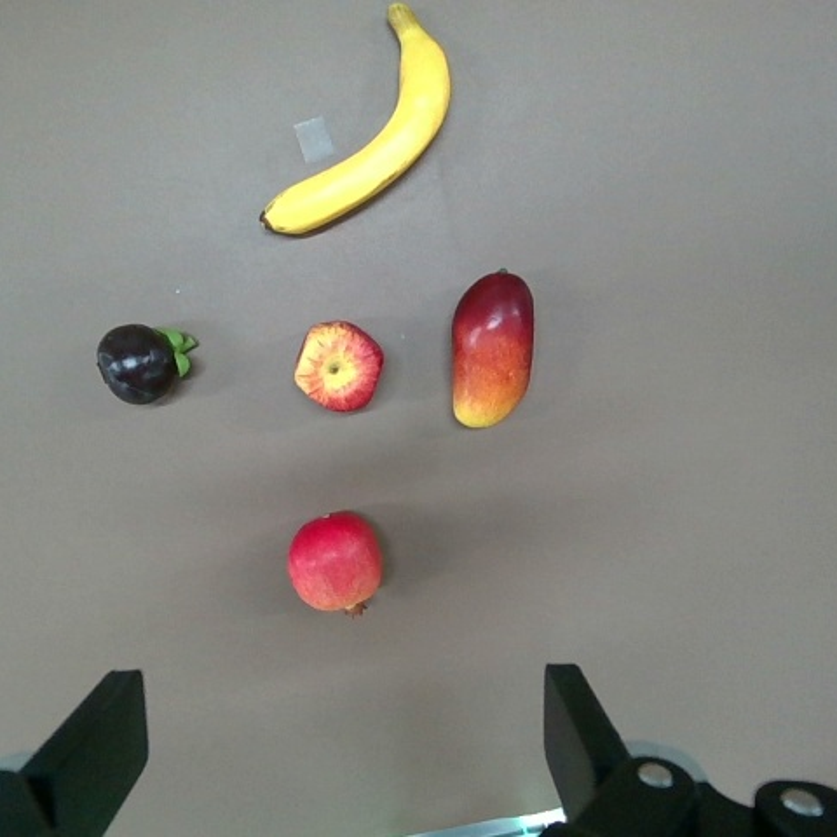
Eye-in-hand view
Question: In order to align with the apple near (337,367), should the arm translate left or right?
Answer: The apple near (337,367)? left.

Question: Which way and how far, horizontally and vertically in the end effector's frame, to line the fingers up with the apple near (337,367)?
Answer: Go 32 mm left and 76 mm up.

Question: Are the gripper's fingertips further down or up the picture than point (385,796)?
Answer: The gripper's fingertips are further up in the picture.

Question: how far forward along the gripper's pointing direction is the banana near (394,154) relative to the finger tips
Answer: Roughly 359 mm.

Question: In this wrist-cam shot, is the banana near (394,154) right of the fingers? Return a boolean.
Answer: True

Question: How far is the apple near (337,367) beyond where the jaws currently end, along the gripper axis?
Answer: The apple near (337,367): 350 mm.

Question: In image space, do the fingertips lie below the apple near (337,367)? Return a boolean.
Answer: True.

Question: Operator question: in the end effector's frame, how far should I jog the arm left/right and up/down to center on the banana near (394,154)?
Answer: You'd move 11 mm right and 234 mm up.

